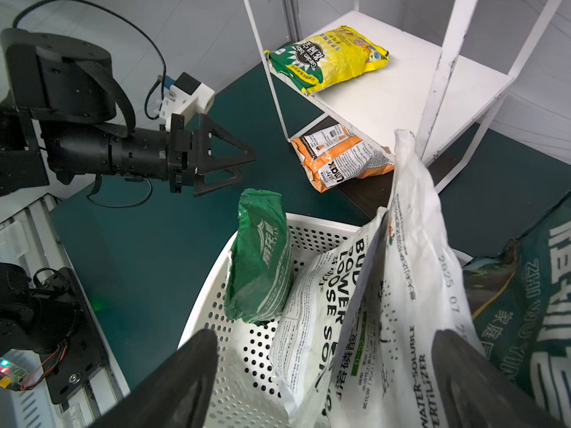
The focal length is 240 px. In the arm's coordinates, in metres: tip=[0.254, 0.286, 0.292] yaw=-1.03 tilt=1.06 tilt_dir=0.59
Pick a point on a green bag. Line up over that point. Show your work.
Green bag: at (566, 323)
Spot straight below the gripper: (331, 365)
Offset right in the picture ≈ 0.114 m
Offset up in the picture ≈ 0.012 m
Picture right, in the arm's axes = (cos(yaw), sin(yaw)) = (cos(-1.03), sin(-1.03)) = (0.515, -0.857)
Picture up, in the arm's axes = (-sin(yaw), cos(yaw)) = (0.857, 0.515)
Move = offset right × picture right + offset up × picture up = 0.114 × (0.515, -0.857) + 0.012 × (0.857, 0.515) = (0.069, -0.092) m
Target = tip + move = (0.254, 0.286) + (0.069, -0.092) = (0.323, 0.194) m
Length of the move = √(0.069² + (-0.092)²) = 0.115 m
Lined up already (within 0.02 m)? 0.115 ≥ 0.02, so no
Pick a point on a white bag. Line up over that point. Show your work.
White bag: at (383, 388)
Spot straight below the gripper: (331, 365)
Offset right in the picture ≈ 0.037 m
Offset up in the picture ≈ -0.013 m
Picture right, in the arm's axes = (cos(yaw), sin(yaw)) = (cos(-1.03), sin(-1.03)) = (0.515, -0.857)
Picture up, in the arm's axes = (-sin(yaw), cos(yaw)) = (0.857, 0.515)
Move = offset right × picture right + offset up × picture up = 0.037 × (0.515, -0.857) + (-0.013) × (0.857, 0.515) = (0.008, -0.038) m
Target = tip + move = (0.254, 0.286) + (0.008, -0.038) = (0.262, 0.248) m
Length of the move = √(0.008² + (-0.038)²) = 0.039 m
Lined up already (within 0.02 m)? 0.039 ≥ 0.02, so no
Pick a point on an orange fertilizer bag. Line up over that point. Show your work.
Orange fertilizer bag: at (338, 158)
Spot straight below the gripper: (331, 365)
Offset right in the picture ≈ 0.014 m
Offset up in the picture ≈ 0.289 m
Picture right, in the arm's axes = (cos(yaw), sin(yaw)) = (cos(-1.03), sin(-1.03)) = (0.515, -0.857)
Picture up, in the arm's axes = (-sin(yaw), cos(yaw)) = (0.857, 0.515)
Move = offset right × picture right + offset up × picture up = 0.014 × (0.515, -0.857) + 0.289 × (0.857, 0.515) = (0.255, 0.137) m
Target = tip + move = (0.254, 0.286) + (0.255, 0.137) = (0.509, 0.423) m
Length of the move = √(0.255² + 0.137²) = 0.289 m
Lined up already (within 0.02 m)? 0.289 ≥ 0.02, so no
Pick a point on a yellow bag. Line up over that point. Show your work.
Yellow bag: at (333, 57)
Spot straight below the gripper: (331, 365)
Offset right in the picture ≈ 0.010 m
Offset up in the picture ≈ 0.320 m
Picture right, in the arm's axes = (cos(yaw), sin(yaw)) = (cos(-1.03), sin(-1.03)) = (0.515, -0.857)
Picture up, in the arm's axes = (-sin(yaw), cos(yaw)) = (0.857, 0.515)
Move = offset right × picture right + offset up × picture up = 0.010 × (0.515, -0.857) + 0.320 × (0.857, 0.515) = (0.279, 0.156) m
Target = tip + move = (0.254, 0.286) + (0.279, 0.156) = (0.533, 0.442) m
Length of the move = √(0.279² + 0.156²) = 0.320 m
Lined up already (within 0.02 m)? 0.320 ≥ 0.02, so no
